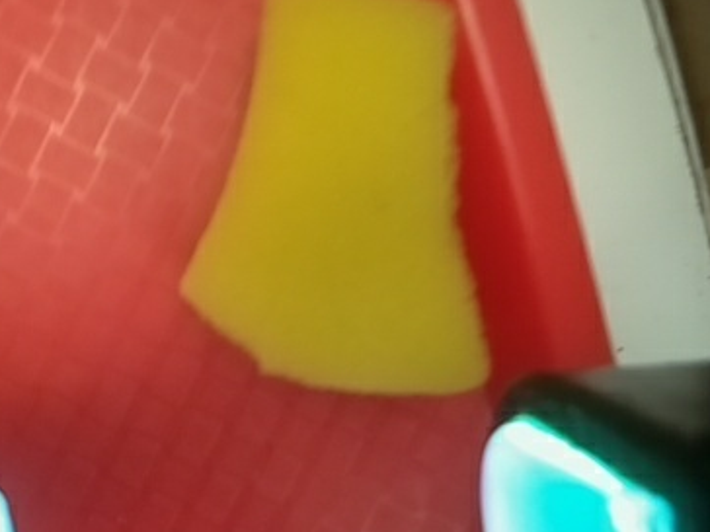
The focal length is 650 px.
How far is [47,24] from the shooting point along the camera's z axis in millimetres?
101

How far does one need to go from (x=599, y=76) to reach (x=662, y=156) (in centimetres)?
2.1

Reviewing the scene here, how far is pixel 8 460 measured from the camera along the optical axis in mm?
105

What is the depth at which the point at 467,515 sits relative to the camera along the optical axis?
12.8 cm

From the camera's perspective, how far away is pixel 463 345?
4.62 inches

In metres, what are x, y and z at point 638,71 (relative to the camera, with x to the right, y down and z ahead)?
(0.057, -0.039, 0.133)

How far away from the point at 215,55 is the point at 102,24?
2.0 cm

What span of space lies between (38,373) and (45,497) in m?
0.023

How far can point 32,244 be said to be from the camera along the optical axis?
0.103m

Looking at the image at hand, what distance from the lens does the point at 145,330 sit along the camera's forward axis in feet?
0.359

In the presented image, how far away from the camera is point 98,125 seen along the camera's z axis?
0.105 metres

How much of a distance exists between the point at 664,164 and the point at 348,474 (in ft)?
0.289

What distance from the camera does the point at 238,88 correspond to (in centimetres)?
11.1

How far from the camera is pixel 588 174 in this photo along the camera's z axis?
132mm

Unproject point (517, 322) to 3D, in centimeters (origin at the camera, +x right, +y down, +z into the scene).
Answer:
(2.7, 0.9, 11.1)

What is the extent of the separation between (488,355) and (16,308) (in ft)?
0.272

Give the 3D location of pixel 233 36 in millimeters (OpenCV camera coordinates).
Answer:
(-21, -40, 110)

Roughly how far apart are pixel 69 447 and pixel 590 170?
0.364 ft
